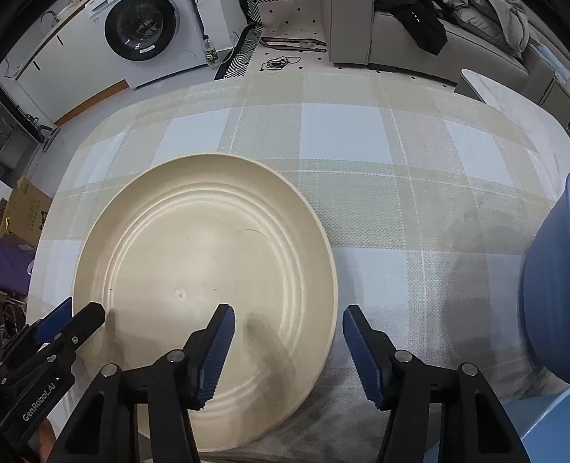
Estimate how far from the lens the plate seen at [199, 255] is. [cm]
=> 17.1 cm
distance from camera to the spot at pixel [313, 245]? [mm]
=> 146 mm
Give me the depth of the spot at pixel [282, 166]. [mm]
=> 199 mm
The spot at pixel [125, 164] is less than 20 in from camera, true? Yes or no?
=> Yes
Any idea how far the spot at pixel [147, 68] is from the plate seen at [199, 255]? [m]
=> 1.775 m
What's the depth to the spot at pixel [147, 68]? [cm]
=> 116.3 cm
